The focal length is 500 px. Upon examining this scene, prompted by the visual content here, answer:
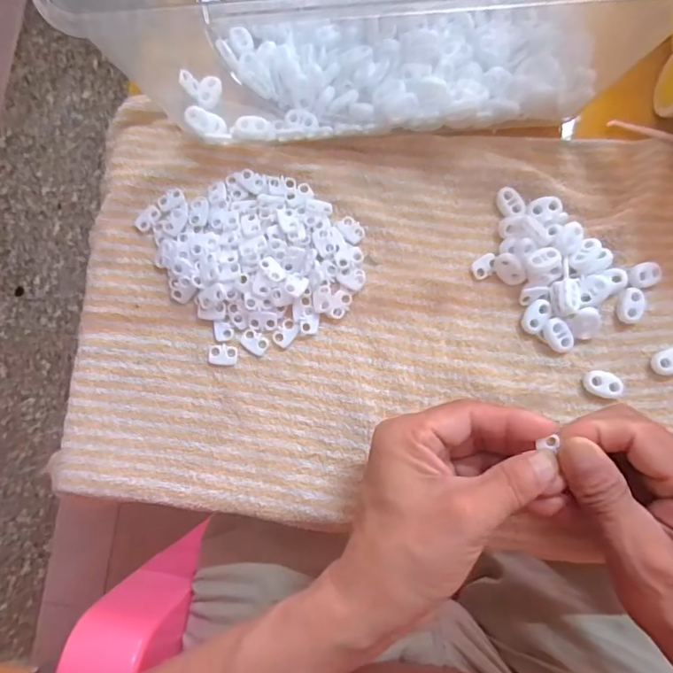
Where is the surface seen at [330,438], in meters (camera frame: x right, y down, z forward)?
(-0.004, 0.063, 0.307)

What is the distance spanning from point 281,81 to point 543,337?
23.8 cm

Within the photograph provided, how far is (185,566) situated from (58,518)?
53.0 centimetres

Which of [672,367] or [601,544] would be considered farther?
[672,367]

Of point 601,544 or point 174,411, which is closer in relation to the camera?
point 601,544

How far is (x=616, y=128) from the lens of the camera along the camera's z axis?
13.12 inches

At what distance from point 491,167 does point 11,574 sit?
3.016 ft

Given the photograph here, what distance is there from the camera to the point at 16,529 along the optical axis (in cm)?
81.5

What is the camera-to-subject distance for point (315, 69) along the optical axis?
31.3 centimetres

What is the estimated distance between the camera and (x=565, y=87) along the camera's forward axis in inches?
11.67

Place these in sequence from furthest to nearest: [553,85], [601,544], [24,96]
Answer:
[24,96] > [553,85] > [601,544]

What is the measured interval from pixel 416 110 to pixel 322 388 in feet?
0.59

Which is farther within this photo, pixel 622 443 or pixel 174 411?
pixel 174 411

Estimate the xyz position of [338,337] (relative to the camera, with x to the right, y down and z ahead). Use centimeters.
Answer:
(0.1, 0.1, 31.7)

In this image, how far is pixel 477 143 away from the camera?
34.1 centimetres

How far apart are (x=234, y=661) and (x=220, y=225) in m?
0.24

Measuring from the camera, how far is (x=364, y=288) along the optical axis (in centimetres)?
32.0

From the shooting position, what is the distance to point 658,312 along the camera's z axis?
31.0cm

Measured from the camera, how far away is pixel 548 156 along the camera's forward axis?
0.33m

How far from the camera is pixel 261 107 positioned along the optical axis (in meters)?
0.34

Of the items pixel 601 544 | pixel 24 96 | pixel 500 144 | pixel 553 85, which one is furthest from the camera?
pixel 24 96

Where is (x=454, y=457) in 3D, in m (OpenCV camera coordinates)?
(0.066, 0.067, 0.277)

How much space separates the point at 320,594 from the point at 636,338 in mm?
238
